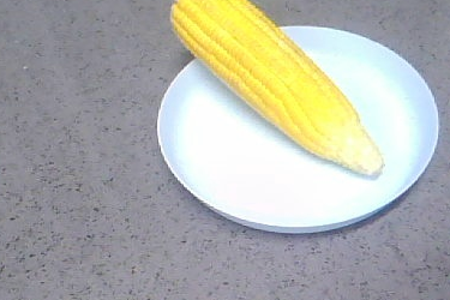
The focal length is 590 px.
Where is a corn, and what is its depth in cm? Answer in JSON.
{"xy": [219, 25], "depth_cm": 38.2}
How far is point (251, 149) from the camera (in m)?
0.39
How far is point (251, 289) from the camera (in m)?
0.34
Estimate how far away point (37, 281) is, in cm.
35.1
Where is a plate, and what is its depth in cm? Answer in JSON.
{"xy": [234, 161], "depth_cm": 38.9}
